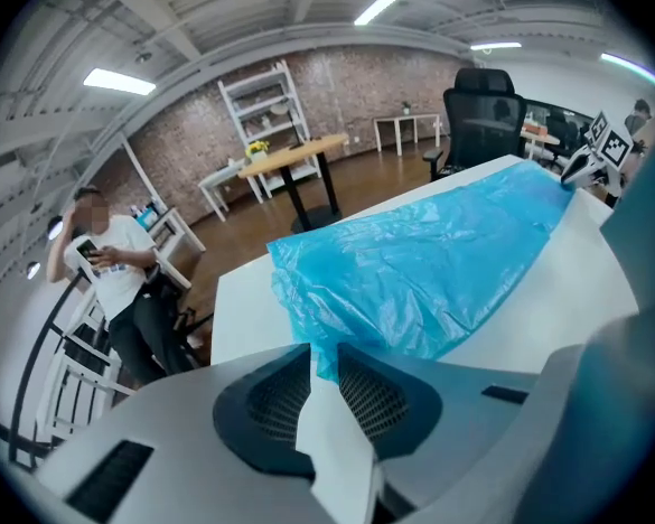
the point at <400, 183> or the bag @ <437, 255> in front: the bag @ <437, 255>
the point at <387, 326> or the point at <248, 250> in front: the point at <387, 326>
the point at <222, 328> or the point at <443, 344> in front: the point at <443, 344>
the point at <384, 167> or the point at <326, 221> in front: the point at <326, 221>
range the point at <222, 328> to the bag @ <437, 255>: 0.236 metres
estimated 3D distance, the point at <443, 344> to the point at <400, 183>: 2.299 metres
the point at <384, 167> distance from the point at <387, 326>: 2.964 metres
